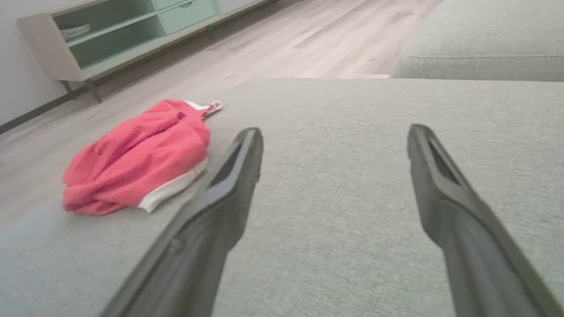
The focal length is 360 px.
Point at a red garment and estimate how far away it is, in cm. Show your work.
Pixel: (143, 156)
Edge pixels: (69, 211), (204, 122)
Size in pixels = sqrt((204 - 69)^2 + (211 - 122)^2) = 162 px
Actual size: about 15.0 cm
Depth = focal length * actual size / size in pixels = 360 * 15.0 / 162 = 33.3 cm
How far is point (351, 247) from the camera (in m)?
0.226
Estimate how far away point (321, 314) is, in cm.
19.5
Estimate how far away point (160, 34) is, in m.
2.205
